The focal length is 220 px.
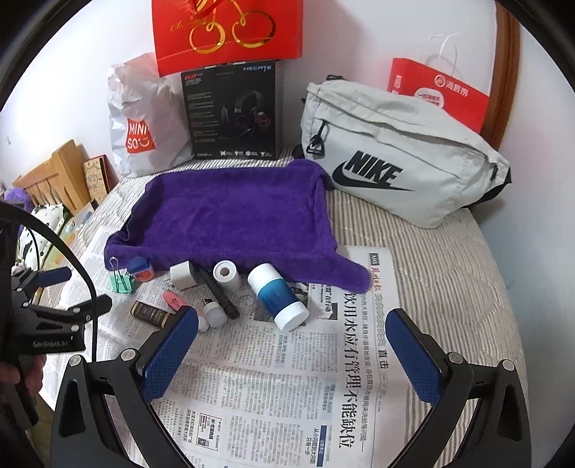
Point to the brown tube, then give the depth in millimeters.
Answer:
(150, 314), 225 millimeters

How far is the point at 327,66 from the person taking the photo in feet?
1.24

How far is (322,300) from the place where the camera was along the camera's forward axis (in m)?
0.26

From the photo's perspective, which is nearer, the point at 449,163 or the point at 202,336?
the point at 202,336

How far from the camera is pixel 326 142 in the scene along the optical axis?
1.162 ft

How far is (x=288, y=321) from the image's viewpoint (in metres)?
0.21

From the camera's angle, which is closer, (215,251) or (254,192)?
(215,251)

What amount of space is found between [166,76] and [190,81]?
0.304 ft

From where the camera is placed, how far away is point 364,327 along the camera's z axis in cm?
23.4

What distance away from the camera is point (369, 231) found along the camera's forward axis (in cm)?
34.2

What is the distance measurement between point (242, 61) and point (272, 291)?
1.386ft

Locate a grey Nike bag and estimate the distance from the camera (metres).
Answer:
[395, 159], 0.305 metres

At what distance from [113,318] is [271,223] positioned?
0.28 meters

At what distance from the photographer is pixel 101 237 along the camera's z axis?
315 millimetres

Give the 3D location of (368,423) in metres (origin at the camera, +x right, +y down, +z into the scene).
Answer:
(0.077, 0.180, 0.160)

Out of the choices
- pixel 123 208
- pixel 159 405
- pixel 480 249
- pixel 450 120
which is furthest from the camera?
pixel 123 208

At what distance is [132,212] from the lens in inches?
12.26

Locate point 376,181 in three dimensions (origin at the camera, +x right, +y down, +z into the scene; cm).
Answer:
(13.9, -10.5, 34.1)

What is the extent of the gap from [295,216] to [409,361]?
294 millimetres

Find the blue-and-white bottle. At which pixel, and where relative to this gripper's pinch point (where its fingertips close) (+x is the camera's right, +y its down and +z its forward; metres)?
[278, 297], offset (-0.016, 0.018, 0.097)
